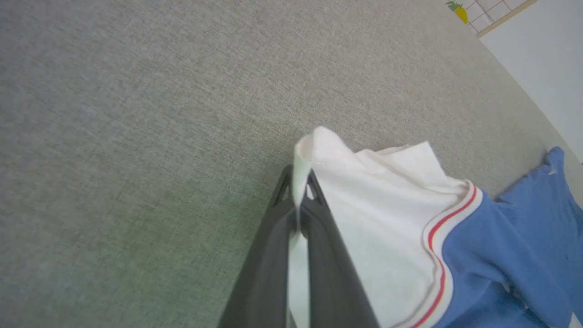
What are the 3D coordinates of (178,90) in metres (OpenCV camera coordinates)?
(-0.055, -0.032, 0.109)

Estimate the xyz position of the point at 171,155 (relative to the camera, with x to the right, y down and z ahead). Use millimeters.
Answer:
(-55, 0, 103)

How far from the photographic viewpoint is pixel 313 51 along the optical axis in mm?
148

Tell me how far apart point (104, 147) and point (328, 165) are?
104 mm

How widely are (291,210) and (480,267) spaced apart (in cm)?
17.4

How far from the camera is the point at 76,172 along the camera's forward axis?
88 millimetres

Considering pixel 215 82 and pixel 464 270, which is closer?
pixel 215 82

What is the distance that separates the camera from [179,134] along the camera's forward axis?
106 millimetres

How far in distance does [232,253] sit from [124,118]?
7.9cm

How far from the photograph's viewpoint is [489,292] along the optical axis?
165 mm

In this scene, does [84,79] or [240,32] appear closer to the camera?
[84,79]

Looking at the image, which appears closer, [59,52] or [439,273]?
[59,52]

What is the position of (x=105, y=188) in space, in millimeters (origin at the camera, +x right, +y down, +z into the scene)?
(-78, 14, 91)

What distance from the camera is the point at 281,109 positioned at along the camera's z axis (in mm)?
129

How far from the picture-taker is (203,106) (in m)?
0.113

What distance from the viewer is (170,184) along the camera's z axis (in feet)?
0.329

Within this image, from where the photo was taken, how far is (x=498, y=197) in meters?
0.197

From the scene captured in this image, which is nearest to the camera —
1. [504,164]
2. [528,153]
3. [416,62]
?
[416,62]

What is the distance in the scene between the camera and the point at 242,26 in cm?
13.1

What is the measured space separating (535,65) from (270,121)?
1.283 metres

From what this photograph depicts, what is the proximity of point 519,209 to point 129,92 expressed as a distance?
1.043 ft

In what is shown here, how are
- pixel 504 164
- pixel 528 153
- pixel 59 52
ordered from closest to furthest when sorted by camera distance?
pixel 59 52, pixel 504 164, pixel 528 153
